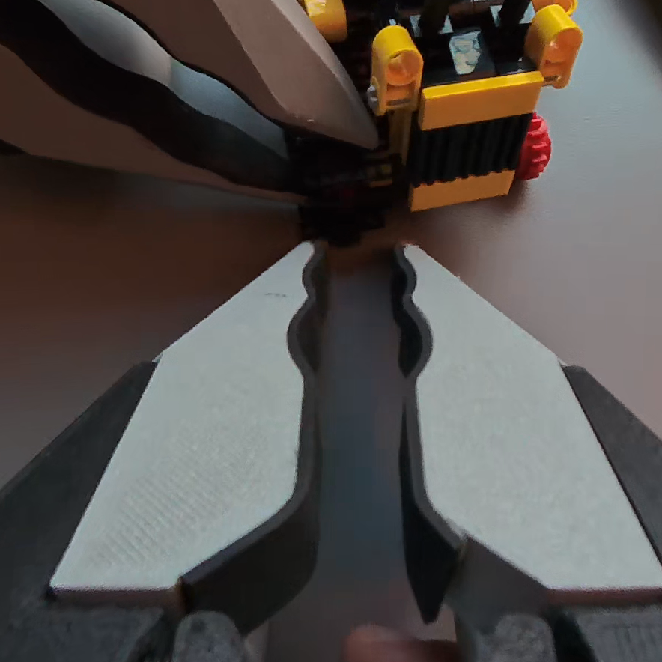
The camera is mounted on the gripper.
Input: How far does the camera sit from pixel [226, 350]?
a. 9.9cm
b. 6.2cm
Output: a
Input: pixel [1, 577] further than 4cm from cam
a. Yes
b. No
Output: a
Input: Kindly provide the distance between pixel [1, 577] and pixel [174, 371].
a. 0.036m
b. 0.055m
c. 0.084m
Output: a
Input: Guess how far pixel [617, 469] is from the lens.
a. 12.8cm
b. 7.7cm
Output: b
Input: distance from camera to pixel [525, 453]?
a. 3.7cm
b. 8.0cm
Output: b
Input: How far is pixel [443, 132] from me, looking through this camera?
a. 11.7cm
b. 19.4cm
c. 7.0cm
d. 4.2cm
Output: a
